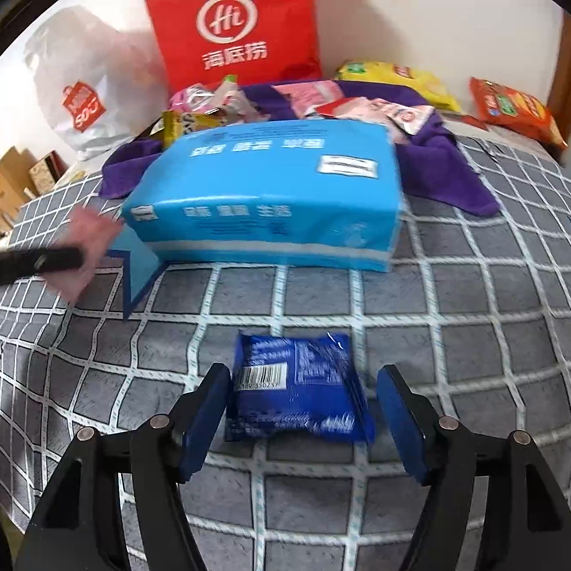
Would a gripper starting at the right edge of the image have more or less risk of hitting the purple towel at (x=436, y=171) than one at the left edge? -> more
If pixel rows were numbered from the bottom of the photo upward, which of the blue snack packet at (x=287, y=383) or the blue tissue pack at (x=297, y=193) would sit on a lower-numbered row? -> the blue snack packet
